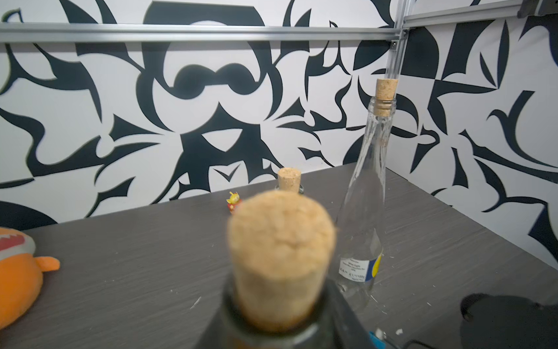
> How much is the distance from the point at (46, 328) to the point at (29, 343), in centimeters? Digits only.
2.1
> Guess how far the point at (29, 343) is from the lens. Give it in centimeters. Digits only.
34.0
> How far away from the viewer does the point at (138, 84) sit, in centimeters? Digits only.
52.8
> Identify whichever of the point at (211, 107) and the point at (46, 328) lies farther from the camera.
point at (211, 107)
